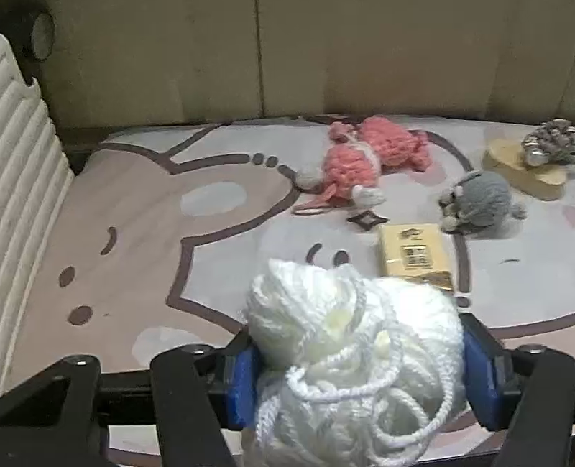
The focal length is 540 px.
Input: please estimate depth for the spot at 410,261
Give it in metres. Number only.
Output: 0.415
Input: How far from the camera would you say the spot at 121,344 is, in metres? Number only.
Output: 0.417
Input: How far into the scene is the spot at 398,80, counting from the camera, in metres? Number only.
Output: 0.530
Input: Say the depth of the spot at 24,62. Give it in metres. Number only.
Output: 0.451
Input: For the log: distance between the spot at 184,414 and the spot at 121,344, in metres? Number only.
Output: 0.361
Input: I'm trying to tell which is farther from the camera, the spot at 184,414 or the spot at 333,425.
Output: spot at 333,425
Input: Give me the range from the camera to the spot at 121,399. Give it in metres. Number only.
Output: 0.094
